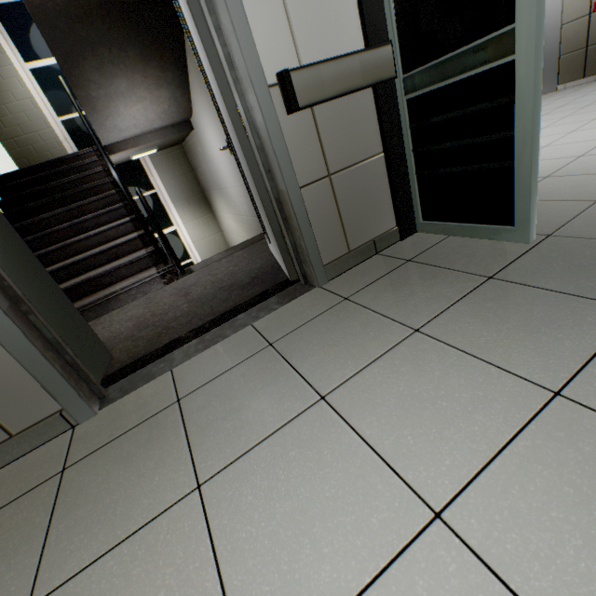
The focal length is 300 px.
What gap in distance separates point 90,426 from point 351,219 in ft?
5.97

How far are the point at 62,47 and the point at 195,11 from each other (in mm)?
2998

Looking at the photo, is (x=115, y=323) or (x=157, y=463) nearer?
(x=157, y=463)

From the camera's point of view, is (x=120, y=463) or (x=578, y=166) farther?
(x=578, y=166)

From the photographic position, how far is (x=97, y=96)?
12.8 ft

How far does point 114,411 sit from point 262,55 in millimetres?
1879

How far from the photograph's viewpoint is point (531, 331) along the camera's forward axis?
1.07 meters

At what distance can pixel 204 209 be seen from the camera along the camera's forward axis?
23.9ft

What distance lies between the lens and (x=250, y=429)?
110 centimetres

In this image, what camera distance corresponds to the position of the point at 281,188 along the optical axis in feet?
5.54

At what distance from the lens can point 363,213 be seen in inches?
77.2

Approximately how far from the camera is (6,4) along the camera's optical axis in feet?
16.8

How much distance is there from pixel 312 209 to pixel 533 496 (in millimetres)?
1542

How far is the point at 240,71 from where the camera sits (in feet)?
4.75

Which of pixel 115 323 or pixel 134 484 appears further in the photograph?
pixel 115 323

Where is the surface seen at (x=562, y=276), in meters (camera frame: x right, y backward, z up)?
(1.13, -1.28, 0.09)

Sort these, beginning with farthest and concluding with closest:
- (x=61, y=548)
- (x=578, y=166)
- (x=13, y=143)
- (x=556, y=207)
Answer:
(x=13, y=143) → (x=578, y=166) → (x=556, y=207) → (x=61, y=548)

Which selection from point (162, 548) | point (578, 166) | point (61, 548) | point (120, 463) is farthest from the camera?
point (578, 166)

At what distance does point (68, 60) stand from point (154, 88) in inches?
41.7

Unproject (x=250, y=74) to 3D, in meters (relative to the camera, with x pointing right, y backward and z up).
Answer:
(-0.23, -1.41, 1.06)

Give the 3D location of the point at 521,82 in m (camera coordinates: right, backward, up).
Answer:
(0.96, -1.28, 0.93)

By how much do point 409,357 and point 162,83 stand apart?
5.05m

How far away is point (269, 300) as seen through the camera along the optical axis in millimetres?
2000
